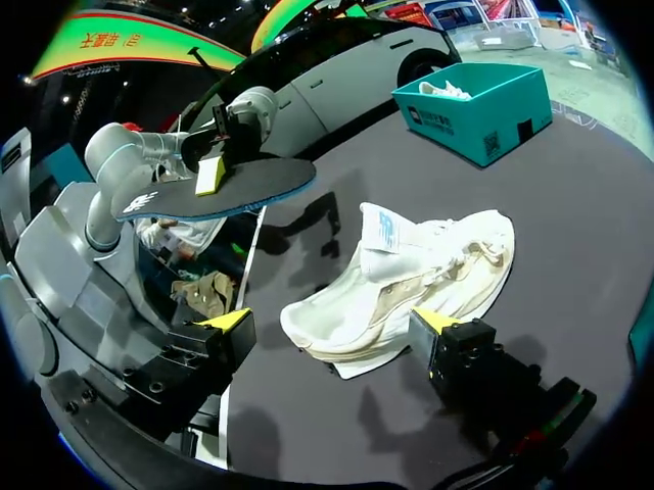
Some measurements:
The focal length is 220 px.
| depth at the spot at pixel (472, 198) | 306 millimeters |
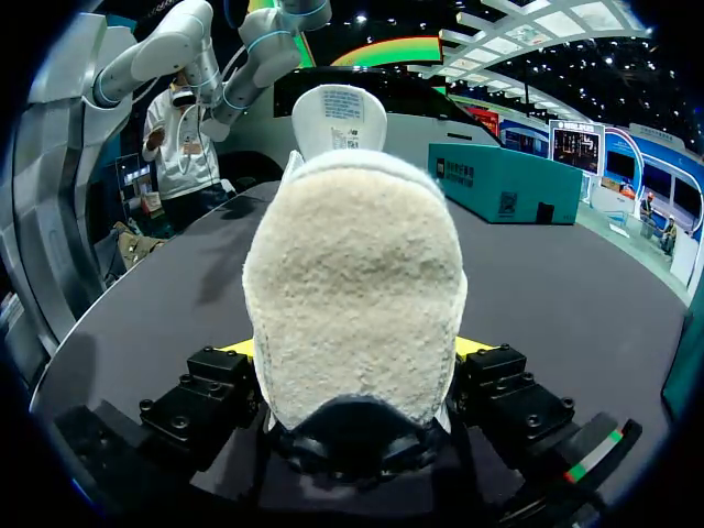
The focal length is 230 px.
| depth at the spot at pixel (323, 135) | 147 millimeters |
